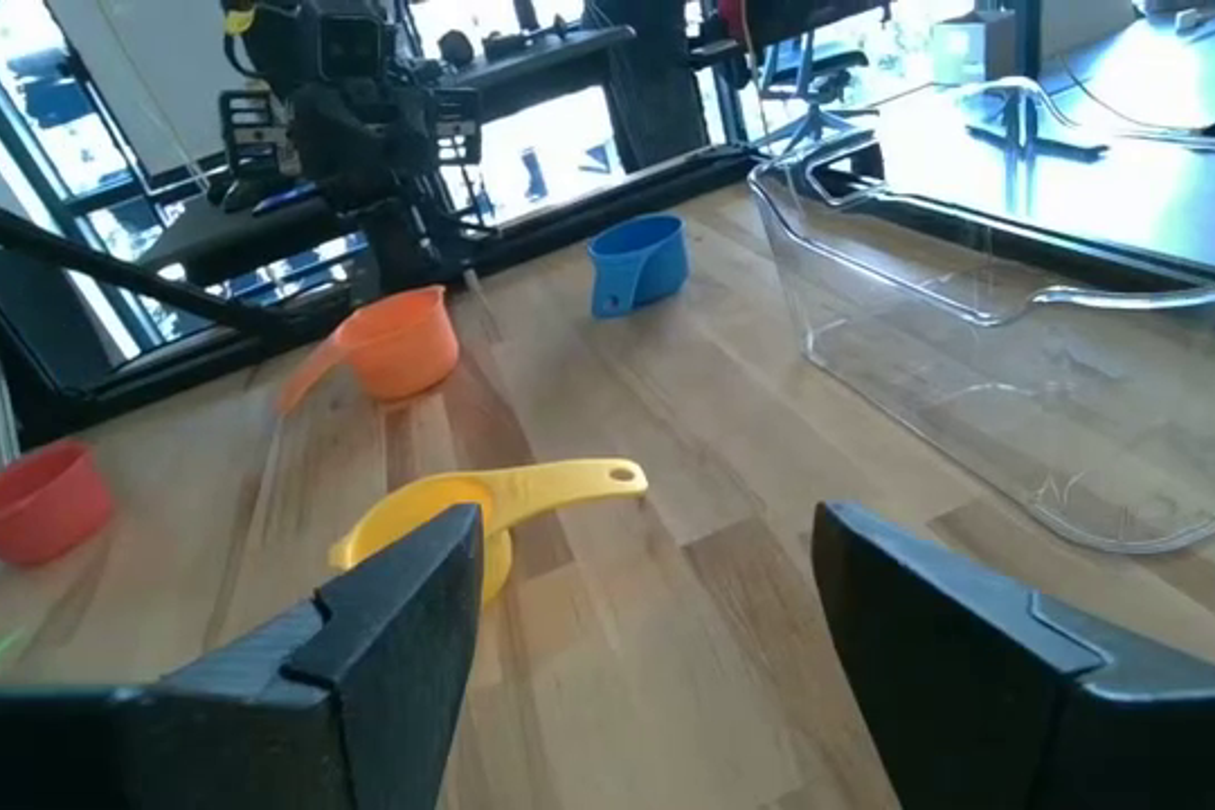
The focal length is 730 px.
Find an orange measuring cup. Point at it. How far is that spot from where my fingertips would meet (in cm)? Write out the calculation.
Where the fingertips would meet: pixel (658, 531), depth ~ 10.9 cm
Orange measuring cup: pixel (397, 340), depth ~ 51.2 cm
Forward = object depth - fingertip depth = 51.2 - 10.9 = 40.3 cm
Right of the fingertips ~ -14.5 cm
Down from the fingertips ~ -6.5 cm
Straight-line distance = sqrt(forward**2 + right**2 + down**2) = sqrt(40.3**2 + (-14.5)**2 + (-6.5)**2) = 43.3 cm
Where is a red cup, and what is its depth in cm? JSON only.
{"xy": [41, 507], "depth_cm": 46.1}
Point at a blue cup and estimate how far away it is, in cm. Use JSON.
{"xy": [635, 239], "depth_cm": 56.6}
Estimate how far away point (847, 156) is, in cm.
65.6
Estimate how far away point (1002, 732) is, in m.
0.066
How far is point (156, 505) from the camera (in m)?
0.504
